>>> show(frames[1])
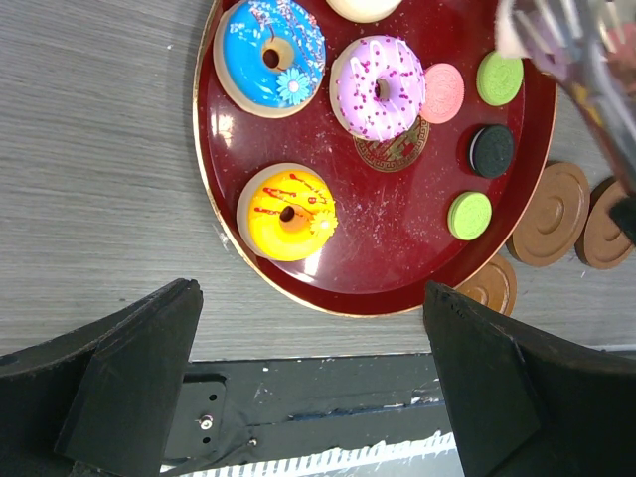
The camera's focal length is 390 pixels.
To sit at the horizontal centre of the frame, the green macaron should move left.
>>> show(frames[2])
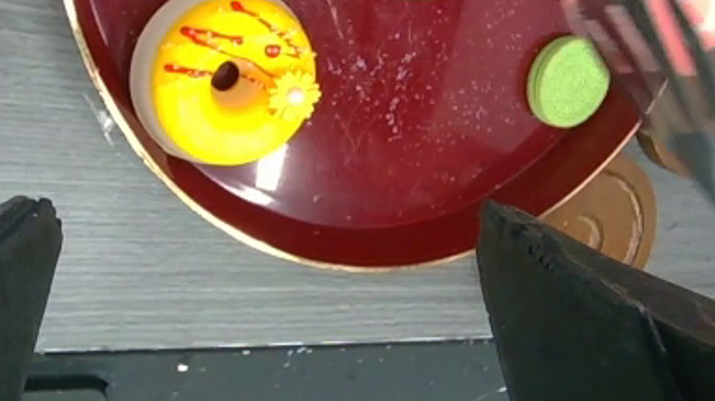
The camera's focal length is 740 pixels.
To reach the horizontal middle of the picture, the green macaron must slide left.
